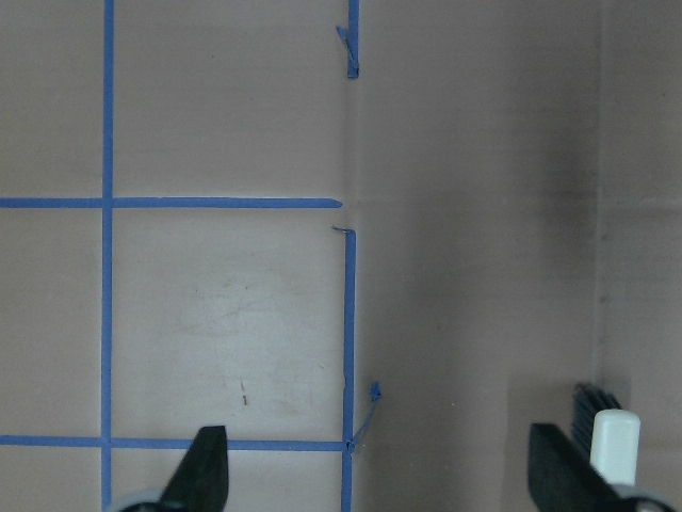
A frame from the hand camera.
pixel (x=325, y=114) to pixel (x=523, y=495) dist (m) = 0.42
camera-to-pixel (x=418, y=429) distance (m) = 0.48
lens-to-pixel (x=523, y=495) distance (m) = 0.48
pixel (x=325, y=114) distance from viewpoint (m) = 0.48
